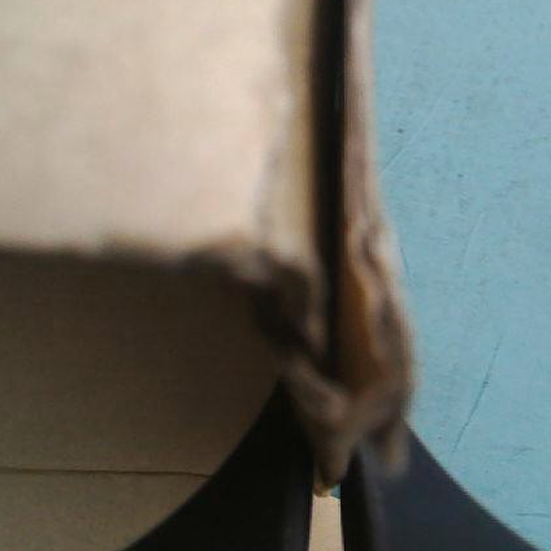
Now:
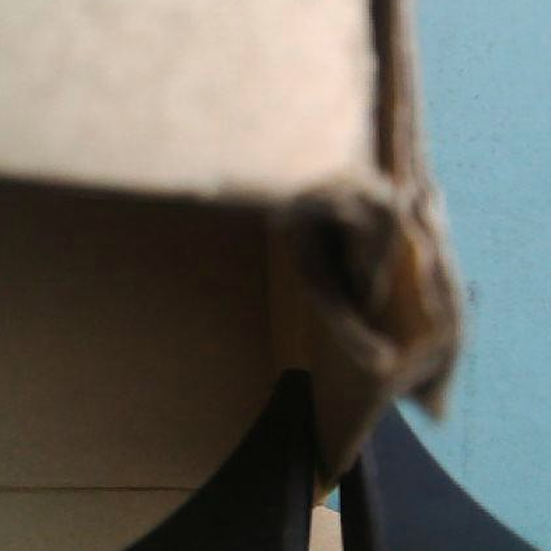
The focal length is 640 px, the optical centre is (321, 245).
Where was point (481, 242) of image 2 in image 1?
out of view
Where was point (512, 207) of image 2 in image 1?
out of view
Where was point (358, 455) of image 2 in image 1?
on the gripper
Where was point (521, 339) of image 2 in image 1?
out of view
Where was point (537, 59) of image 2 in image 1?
out of view
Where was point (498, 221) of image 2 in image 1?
out of view
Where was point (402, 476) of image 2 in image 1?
on the gripper
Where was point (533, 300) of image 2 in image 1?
out of view
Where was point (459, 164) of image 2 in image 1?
out of view
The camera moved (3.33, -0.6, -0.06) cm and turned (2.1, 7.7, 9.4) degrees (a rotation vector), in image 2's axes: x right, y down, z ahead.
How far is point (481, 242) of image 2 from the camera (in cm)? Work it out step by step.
Same point in image 1: out of view, so can't triangulate
Estimated depth ≈ 26.9 cm
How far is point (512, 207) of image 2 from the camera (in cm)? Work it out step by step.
Same point in image 1: out of view, so can't triangulate
Estimated depth ≈ 27.7 cm
